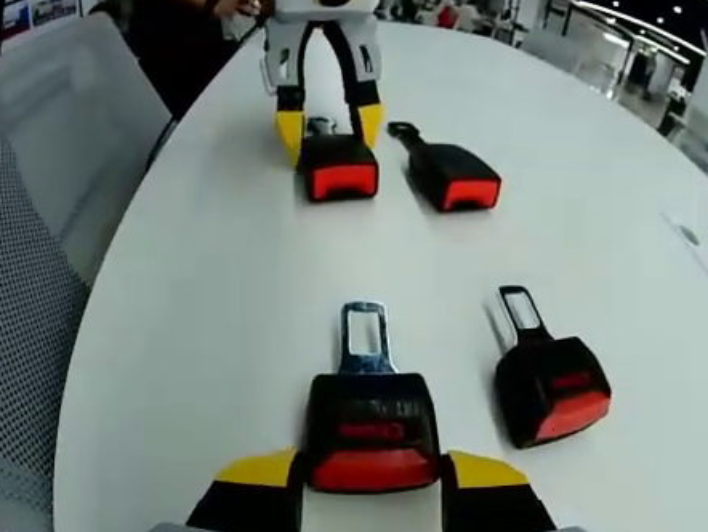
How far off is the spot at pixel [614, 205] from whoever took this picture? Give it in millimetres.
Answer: I'd estimate 287 mm.
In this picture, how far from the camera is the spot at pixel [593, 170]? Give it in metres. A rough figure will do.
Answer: Looks like 0.34 m.
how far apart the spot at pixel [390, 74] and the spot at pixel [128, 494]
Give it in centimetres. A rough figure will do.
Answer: Around 61 cm.
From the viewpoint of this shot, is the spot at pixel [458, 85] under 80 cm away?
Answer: Yes
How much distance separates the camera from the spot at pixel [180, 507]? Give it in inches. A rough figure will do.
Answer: Roughly 4 in.
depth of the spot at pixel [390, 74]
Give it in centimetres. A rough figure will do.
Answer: 51 cm, roughly.
